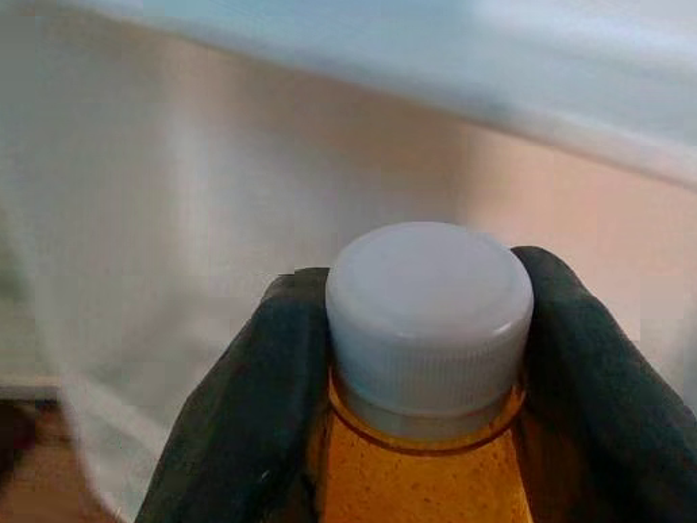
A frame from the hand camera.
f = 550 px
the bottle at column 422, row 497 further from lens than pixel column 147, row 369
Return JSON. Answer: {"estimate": false}
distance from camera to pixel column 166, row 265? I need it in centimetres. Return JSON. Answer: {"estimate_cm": 30.6}
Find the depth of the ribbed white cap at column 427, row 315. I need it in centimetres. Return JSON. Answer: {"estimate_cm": 6.8}
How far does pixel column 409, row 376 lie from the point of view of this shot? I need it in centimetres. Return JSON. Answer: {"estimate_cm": 6.8}
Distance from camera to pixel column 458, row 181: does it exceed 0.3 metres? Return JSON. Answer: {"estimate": false}
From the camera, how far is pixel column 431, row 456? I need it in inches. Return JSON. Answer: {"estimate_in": 2.9}
